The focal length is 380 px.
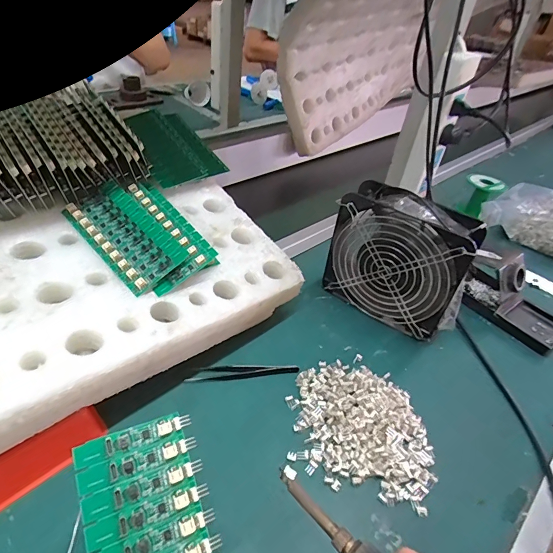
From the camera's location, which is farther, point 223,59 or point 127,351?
point 223,59

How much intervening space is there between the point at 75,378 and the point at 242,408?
0.161m

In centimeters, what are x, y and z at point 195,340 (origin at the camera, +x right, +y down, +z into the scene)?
(-7.5, 5.9, 35.1)

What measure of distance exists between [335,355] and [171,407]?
0.184m

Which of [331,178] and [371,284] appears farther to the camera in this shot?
[331,178]

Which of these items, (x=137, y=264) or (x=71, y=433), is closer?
(x=71, y=433)

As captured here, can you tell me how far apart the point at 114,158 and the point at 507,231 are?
2.121ft

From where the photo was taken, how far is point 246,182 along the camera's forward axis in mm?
798

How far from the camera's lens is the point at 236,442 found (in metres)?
0.350

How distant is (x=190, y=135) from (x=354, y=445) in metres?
0.444

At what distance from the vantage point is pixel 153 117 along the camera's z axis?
51.3 centimetres

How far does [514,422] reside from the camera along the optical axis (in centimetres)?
39.4

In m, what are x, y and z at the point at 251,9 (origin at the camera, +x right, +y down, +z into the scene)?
(-0.094, -0.990, 1.379)

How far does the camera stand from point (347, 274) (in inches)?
18.76

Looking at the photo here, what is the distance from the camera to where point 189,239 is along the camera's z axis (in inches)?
14.82

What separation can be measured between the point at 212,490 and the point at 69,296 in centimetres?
20.1

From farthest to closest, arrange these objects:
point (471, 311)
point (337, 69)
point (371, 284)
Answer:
point (337, 69)
point (471, 311)
point (371, 284)

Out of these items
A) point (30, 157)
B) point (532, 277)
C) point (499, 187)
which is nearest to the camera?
point (30, 157)

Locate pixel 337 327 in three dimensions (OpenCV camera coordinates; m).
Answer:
(0.074, 0.063, 0.467)

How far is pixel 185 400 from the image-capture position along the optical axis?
36.8 centimetres

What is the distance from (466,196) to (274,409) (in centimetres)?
54.6

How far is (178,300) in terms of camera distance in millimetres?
354

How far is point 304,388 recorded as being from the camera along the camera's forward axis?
1.284 ft
